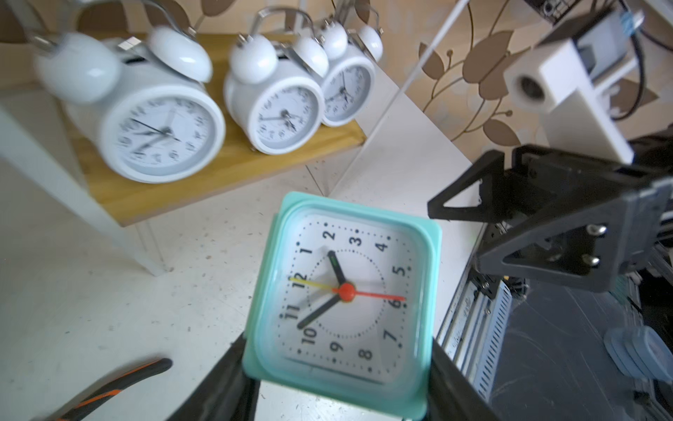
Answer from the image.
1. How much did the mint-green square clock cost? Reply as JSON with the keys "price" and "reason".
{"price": null, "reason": "The photo can't show what the clock cost."}
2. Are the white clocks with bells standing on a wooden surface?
Yes, they are.
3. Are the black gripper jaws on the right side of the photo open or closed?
Open.
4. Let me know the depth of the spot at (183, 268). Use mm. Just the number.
317
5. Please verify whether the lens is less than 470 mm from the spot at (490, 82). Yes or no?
no
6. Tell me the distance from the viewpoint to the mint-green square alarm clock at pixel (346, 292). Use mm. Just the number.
76
